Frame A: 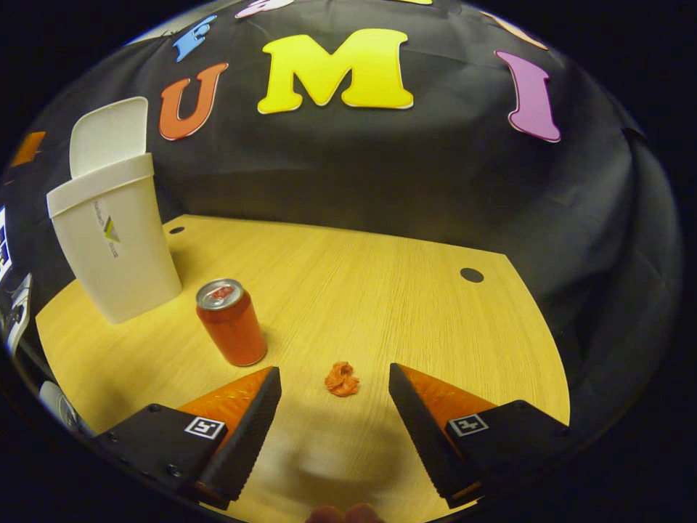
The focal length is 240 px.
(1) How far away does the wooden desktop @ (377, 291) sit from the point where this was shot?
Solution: 15.6 inches
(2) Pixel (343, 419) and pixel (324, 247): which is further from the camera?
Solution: pixel (324, 247)
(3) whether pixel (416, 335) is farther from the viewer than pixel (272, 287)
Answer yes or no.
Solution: no
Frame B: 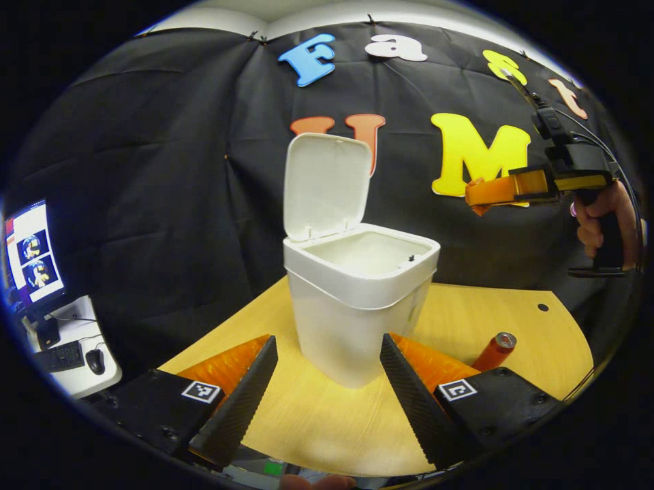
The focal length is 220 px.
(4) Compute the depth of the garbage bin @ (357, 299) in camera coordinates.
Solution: 9.3 inches
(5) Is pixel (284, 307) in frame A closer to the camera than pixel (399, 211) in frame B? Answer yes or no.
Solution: yes
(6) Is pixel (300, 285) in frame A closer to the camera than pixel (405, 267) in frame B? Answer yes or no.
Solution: no
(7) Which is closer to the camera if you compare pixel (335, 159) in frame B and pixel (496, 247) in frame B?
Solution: pixel (335, 159) in frame B
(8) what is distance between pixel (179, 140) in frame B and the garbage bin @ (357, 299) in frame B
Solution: 31.8 inches
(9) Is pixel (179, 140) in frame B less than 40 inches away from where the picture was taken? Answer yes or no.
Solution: yes
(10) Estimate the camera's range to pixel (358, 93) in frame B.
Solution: 21.8 inches
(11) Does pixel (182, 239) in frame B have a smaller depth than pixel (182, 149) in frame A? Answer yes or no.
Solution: no
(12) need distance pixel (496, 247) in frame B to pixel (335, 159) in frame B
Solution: 23.7 inches
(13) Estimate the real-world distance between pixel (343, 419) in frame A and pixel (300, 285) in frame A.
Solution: 10.4 inches
